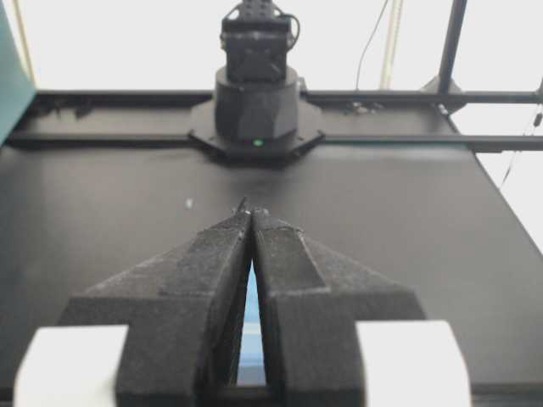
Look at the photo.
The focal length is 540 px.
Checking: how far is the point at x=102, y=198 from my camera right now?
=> The point at x=102, y=198 sits about 712 millimeters away.
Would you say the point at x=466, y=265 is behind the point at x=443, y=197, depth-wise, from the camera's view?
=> Nope.
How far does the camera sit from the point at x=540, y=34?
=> Estimated at 1398 millimeters.
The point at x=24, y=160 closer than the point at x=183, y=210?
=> Nope.
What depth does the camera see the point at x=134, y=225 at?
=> I'd say 658 millimeters.
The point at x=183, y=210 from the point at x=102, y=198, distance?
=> approx 114 millimeters
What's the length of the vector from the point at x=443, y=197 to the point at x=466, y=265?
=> Somewhere around 149 millimeters.
